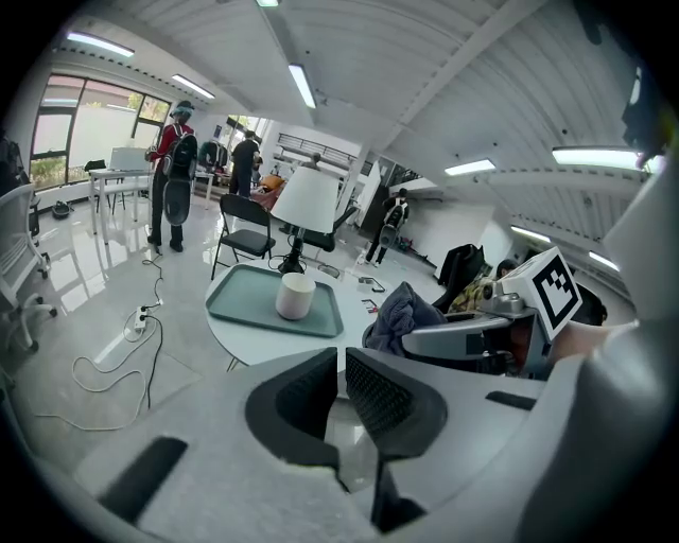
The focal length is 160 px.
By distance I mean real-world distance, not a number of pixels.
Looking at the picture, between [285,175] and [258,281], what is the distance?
160.56 inches

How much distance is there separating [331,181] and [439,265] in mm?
4803

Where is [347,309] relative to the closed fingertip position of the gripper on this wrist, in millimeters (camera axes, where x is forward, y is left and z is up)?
(397, -20, -74)

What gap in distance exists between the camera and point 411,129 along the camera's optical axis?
2.21m

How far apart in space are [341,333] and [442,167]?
13.916ft

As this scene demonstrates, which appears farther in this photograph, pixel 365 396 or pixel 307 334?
pixel 307 334

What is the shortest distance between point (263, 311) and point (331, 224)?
0.32 meters

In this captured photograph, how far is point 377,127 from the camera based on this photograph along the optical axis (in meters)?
2.56

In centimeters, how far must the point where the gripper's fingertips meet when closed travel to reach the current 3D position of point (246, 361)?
24.1

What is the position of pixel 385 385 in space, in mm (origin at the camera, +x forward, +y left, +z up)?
(63, -22, -54)

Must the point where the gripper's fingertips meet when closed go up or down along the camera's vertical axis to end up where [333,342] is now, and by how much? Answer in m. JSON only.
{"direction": "down", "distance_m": 0.120}

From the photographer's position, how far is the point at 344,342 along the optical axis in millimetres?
375

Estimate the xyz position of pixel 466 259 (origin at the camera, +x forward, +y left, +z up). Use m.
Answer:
(1.178, -1.105, 0.090)

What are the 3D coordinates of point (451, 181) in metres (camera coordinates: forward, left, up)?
(3.116, -2.712, 2.118)

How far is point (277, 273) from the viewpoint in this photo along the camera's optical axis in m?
0.53

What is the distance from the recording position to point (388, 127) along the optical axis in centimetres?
241.5

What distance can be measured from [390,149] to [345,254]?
109.85 inches

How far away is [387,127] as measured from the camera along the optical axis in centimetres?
242.4

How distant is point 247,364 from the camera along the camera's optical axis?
23.6cm

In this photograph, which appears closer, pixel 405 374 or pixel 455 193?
pixel 405 374

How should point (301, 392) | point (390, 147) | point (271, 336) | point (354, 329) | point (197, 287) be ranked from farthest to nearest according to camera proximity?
point (390, 147) > point (197, 287) > point (354, 329) > point (271, 336) > point (301, 392)

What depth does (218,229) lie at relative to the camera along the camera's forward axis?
2.16 m

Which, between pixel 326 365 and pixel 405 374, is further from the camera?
pixel 326 365

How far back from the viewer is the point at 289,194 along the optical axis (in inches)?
16.88

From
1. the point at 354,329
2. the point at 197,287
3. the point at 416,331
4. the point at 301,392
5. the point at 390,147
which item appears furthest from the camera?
the point at 390,147

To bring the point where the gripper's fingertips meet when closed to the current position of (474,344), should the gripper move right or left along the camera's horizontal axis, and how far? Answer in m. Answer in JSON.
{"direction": "right", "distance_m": 0.111}

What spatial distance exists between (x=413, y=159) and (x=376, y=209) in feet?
6.75
